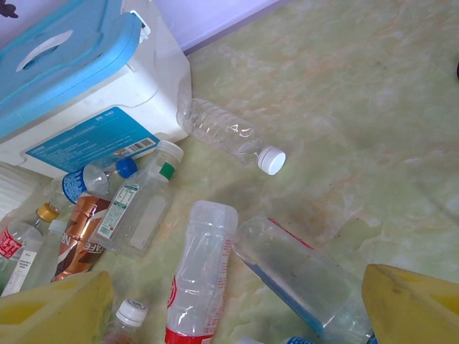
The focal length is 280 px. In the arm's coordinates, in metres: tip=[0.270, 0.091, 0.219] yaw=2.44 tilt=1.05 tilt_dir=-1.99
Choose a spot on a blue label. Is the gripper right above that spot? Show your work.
Blue label: pixel (74, 186)
Going straight down, the gripper lands at: (326, 314)
Error right in the image ~ -0.344 m
Error up in the image ~ 0.192 m
Image right, in the arm's axes = (cos(yaw), sin(yaw)) = (cos(2.44), sin(2.44)) = (-0.764, 0.645)
Image up, in the arm's axes = (-sin(yaw), cos(yaw)) = (-0.645, -0.764)
Move = error right * image right + error up * image up = -0.344 * (-0.764, 0.645) + 0.192 * (-0.645, -0.764) = (0.139, -0.369) m
Goal = tip + move = (0.270, 0.091) + (0.139, -0.369) = (0.409, -0.278) m
Length of the move = sqrt(0.139**2 + (-0.369)**2) = 0.394 m
Lined up (within 0.02 m)? 0.394 >= 0.02, so no
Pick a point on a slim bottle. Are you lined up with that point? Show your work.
Slim bottle: pixel (211, 125)
Going straight down, the gripper lands at: (326, 314)
Error right in the image ~ -0.110 m
Error up in the image ~ 0.236 m
Image right, in the arm's axes = (cos(yaw), sin(yaw)) = (cos(2.44), sin(2.44)) = (-0.764, 0.645)
Image up, in the arm's axes = (-sin(yaw), cos(yaw)) = (-0.645, -0.764)
Move = error right * image right + error up * image up = -0.110 * (-0.764, 0.645) + 0.236 * (-0.645, -0.764) = (-0.068, -0.251) m
Goal = tip + move = (0.270, 0.091) + (-0.068, -0.251) = (0.202, -0.160) m
Length of the move = sqrt((-0.068)**2 + (-0.251)**2) = 0.260 m
Lined up (within 0.02 m)? 0.260 >= 0.02, so no
